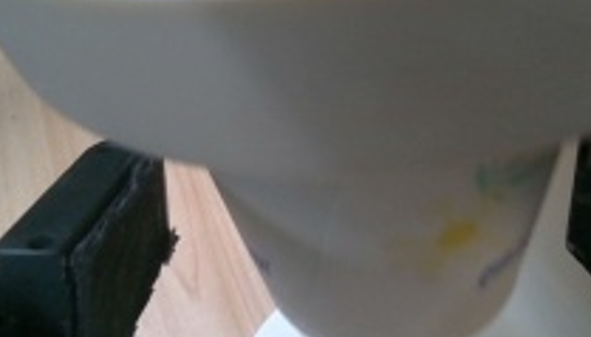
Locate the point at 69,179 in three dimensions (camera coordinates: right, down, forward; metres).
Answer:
(-0.030, 0.001, 0.084)

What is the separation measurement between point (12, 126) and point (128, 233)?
0.288 meters

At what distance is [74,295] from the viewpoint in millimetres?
70

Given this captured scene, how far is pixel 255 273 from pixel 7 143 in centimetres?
16.8

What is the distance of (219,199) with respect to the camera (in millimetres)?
274

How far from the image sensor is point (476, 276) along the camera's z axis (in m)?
0.095

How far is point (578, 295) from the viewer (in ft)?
0.647

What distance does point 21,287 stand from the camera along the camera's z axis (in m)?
0.069

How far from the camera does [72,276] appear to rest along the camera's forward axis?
7.0cm

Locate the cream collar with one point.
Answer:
[315,63]

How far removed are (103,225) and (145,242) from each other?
0.013 meters

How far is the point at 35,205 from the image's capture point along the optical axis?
0.078 m

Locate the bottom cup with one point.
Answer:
[385, 259]

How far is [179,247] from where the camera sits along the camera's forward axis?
0.260 metres

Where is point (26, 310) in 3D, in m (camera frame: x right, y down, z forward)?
(-0.029, 0.015, 0.070)
